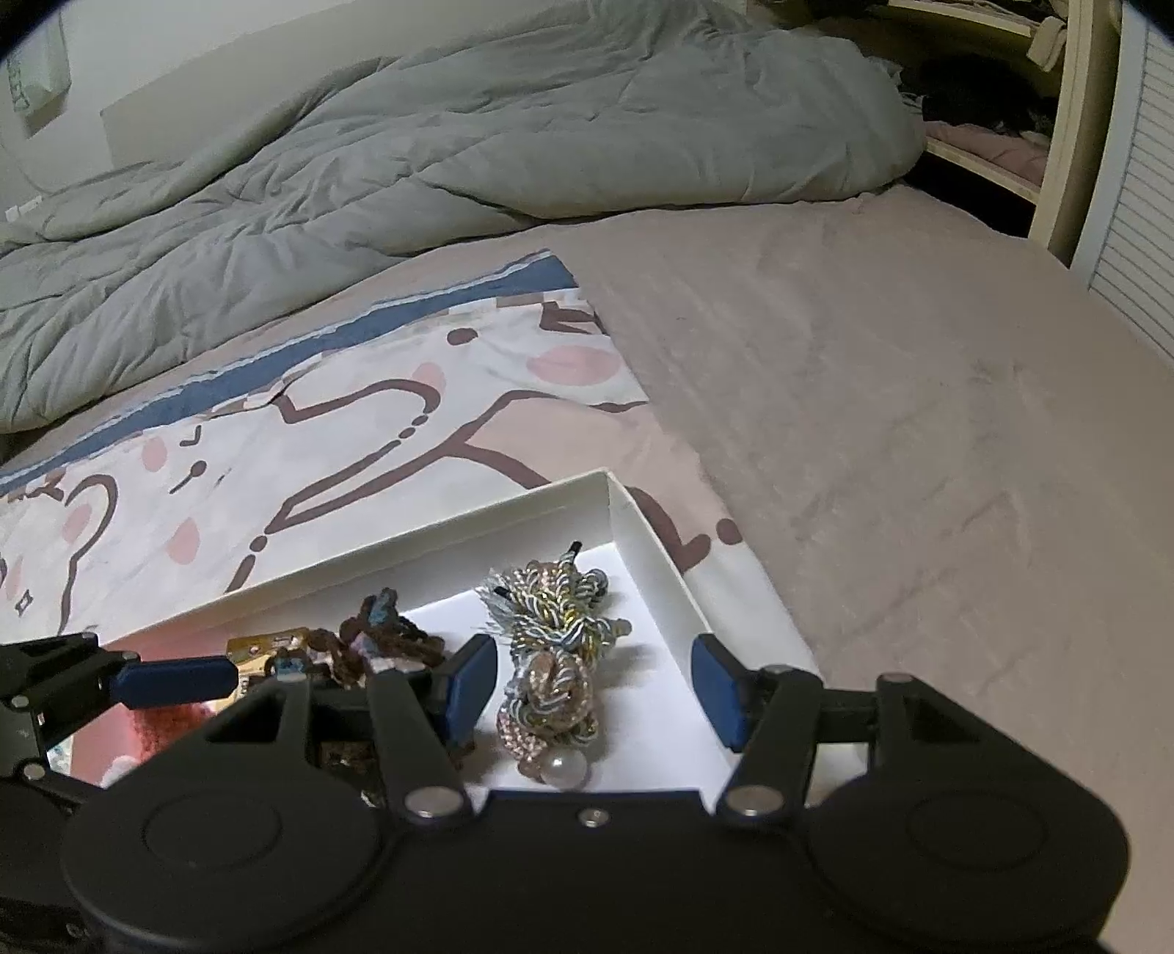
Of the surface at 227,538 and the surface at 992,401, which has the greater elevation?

surface at 227,538

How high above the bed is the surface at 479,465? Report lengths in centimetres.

3.1

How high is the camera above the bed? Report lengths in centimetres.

25.0

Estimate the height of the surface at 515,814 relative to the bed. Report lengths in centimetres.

18.7

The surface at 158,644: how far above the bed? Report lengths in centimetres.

6.7

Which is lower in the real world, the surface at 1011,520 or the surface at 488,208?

surface at 1011,520

